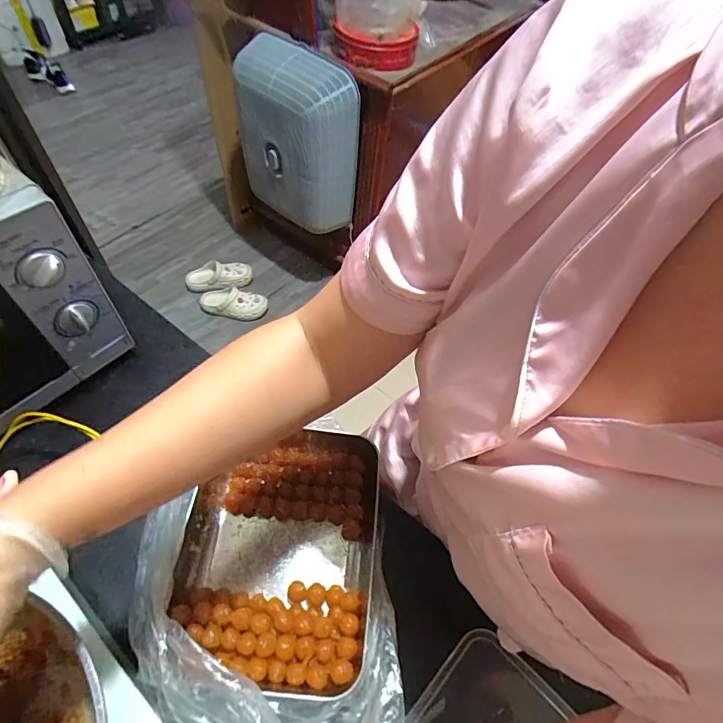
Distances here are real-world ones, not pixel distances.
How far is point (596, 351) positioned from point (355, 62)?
3.882 feet

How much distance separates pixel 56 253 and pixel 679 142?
51.6 cm

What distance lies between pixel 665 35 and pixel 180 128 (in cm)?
272.8

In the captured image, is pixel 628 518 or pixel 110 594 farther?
pixel 110 594

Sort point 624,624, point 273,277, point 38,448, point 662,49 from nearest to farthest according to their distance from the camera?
point 662,49
point 624,624
point 38,448
point 273,277

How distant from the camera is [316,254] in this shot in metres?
1.879

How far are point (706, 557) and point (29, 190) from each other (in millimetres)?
561

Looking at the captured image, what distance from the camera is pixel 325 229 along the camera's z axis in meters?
1.566

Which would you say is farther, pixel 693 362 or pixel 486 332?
pixel 486 332

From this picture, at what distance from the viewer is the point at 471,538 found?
0.294 m

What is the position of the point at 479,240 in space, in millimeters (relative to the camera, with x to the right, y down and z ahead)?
(60, -62, 225)

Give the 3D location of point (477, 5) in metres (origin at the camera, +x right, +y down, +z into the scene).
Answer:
(0.352, -1.084, 1.341)

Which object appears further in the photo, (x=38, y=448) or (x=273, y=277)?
(x=273, y=277)

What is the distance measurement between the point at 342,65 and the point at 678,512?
1258 millimetres

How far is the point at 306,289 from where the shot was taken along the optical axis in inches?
72.28

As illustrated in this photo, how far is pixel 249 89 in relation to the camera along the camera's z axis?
1.191 meters

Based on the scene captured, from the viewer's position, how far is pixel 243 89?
1.198 meters

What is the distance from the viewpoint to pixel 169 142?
7.525ft

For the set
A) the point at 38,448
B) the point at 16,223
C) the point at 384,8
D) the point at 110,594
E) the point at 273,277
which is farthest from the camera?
the point at 273,277

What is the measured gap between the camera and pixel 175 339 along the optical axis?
631mm

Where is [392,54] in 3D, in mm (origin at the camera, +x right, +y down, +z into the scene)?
(78, -778, 1116)

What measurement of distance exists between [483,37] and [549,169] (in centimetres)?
147.4

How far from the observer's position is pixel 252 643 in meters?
0.414
